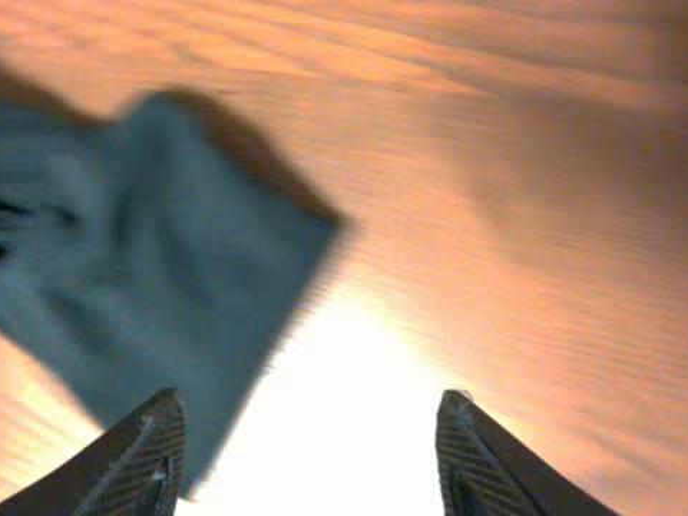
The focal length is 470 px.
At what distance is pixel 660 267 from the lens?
0.243 m

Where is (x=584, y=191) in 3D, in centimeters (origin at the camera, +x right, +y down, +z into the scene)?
(12.4, -3.5, 25.0)

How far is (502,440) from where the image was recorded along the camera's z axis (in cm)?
7.6

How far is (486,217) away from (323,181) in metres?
0.094

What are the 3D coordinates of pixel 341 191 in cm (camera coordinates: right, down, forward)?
(-0.2, -3.9, 27.4)

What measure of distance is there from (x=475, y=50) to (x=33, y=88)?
301mm

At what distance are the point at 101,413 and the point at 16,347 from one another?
0.086m

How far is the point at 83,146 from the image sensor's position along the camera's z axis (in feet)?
0.963

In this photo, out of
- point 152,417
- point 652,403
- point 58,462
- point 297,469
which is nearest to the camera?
point 152,417

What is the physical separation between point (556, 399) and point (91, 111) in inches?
13.36

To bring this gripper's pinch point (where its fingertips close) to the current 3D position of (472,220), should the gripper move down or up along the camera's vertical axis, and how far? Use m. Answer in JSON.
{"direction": "up", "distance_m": 0.055}

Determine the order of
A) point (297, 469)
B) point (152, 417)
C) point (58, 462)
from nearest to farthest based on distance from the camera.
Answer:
point (152, 417) < point (297, 469) < point (58, 462)

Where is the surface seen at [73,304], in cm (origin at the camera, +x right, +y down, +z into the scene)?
(-18.1, 3.1, 29.8)

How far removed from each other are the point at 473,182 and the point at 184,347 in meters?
0.197

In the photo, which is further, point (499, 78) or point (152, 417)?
point (499, 78)

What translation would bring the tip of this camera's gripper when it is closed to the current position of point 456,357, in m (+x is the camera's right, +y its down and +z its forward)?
(0.068, 0.020, 0.165)

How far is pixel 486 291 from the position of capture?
0.258 meters

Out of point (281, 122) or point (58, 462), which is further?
point (58, 462)

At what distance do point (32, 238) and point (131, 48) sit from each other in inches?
5.78

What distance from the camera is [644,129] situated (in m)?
0.246

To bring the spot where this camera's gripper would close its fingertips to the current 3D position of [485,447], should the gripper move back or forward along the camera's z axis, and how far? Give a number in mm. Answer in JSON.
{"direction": "back", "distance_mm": 21}

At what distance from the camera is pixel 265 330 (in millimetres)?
278

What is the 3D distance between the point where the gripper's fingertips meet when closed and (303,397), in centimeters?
18.7

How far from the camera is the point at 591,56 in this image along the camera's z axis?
0.824 ft

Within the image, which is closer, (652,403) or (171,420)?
(171,420)

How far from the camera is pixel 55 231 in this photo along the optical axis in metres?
0.299

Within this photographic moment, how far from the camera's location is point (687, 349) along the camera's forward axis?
0.788ft
